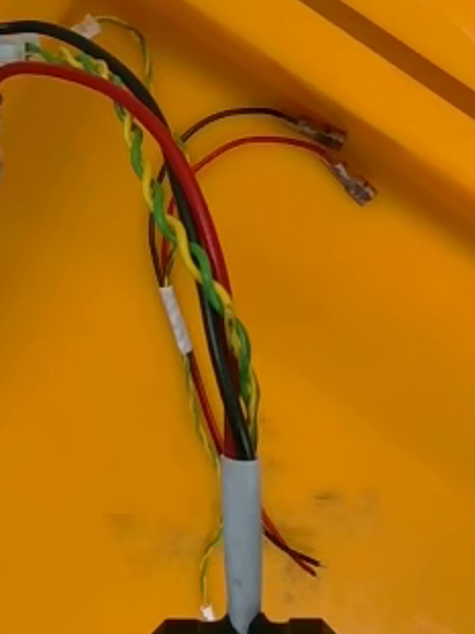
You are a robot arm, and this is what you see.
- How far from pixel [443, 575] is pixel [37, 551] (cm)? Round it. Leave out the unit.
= 15
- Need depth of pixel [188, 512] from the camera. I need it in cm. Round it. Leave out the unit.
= 29
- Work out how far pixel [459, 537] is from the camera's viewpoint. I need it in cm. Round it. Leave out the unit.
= 30
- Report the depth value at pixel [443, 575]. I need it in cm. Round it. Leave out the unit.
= 30
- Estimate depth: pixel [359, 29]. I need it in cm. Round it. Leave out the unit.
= 19
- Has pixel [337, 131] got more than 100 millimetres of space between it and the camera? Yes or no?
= yes
